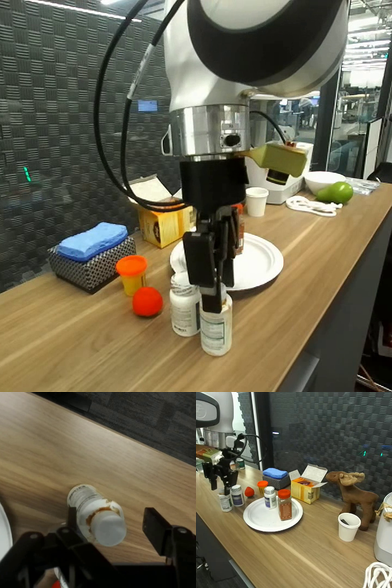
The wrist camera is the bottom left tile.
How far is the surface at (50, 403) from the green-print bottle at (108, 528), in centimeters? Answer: 14.8 cm.
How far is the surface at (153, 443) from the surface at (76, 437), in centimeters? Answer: 131.0 cm.
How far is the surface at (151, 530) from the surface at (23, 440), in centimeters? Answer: 16.1 cm.
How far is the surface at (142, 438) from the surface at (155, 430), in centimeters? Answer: 10.6 cm.
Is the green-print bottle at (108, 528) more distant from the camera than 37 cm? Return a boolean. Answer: False
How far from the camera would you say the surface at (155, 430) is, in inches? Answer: 56.4 in.
